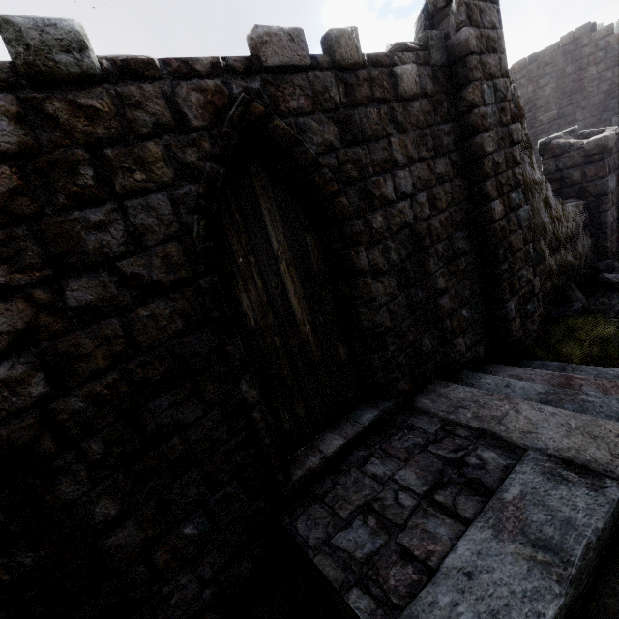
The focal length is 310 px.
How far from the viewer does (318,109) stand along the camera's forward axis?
3.50 m

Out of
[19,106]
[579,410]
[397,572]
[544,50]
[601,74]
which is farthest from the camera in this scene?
[544,50]

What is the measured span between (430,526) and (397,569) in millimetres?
509

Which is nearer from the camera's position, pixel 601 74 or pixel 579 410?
pixel 579 410

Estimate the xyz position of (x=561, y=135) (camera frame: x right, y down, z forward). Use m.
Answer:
(7.23, -4.98, 8.88)

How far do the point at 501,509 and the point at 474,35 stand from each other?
625 centimetres

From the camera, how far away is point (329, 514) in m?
3.49

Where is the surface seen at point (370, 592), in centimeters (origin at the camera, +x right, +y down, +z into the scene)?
(53, 244, 267)

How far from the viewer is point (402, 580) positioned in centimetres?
267

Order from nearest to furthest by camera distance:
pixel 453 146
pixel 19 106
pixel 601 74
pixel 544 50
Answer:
1. pixel 19 106
2. pixel 453 146
3. pixel 601 74
4. pixel 544 50

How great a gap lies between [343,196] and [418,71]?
95.2 inches

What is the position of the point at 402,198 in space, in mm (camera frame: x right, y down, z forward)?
(1331, -1579, 4414)

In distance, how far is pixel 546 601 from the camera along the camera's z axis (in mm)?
2217

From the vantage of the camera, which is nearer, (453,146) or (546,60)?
(453,146)

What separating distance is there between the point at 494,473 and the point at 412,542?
1162 millimetres

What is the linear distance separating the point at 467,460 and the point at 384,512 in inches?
44.4

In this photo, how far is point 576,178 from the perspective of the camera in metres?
8.33

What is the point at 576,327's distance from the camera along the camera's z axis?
6469 mm

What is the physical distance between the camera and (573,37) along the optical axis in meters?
14.0

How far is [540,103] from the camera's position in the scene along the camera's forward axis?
51.8 ft

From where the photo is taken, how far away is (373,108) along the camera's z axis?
13.1ft

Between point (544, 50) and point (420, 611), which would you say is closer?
point (420, 611)

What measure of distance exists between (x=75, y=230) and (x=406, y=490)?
4.03 metres
